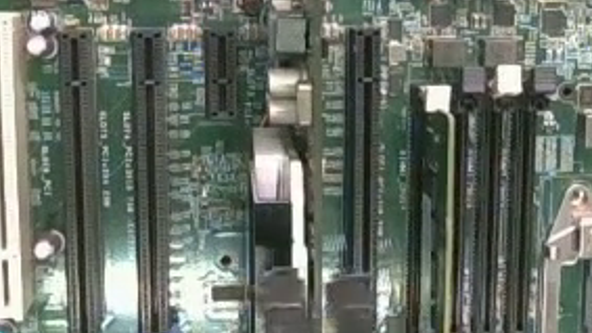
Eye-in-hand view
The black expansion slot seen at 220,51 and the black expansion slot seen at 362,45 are 4.0 centimetres apart.
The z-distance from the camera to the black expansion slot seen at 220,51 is 23.3 centimetres.
